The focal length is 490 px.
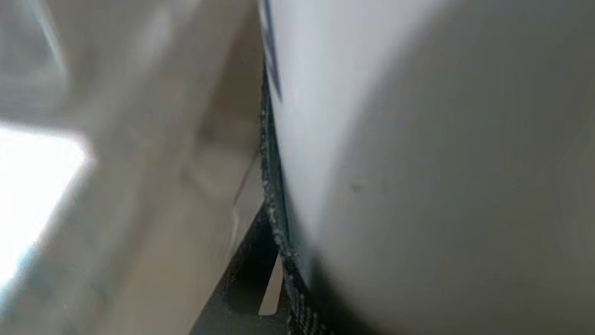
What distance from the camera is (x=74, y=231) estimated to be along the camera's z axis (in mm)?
170

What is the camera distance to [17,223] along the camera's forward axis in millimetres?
161

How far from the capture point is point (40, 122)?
0.541ft

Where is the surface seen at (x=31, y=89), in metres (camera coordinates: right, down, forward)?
(-0.077, -0.023, 0.154)

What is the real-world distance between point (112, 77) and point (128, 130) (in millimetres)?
19

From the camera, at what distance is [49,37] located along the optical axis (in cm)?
14.1

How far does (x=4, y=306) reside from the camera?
0.498ft

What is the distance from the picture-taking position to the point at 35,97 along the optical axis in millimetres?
156

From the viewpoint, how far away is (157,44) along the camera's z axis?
7.47 inches

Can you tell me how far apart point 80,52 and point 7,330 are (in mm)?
87

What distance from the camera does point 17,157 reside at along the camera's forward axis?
167mm

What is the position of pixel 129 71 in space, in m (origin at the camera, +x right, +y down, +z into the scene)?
(-0.059, -0.034, 0.183)

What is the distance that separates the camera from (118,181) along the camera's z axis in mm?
183

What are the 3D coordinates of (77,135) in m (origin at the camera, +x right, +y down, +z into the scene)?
(-0.073, -0.010, 0.172)

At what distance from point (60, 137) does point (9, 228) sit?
32mm
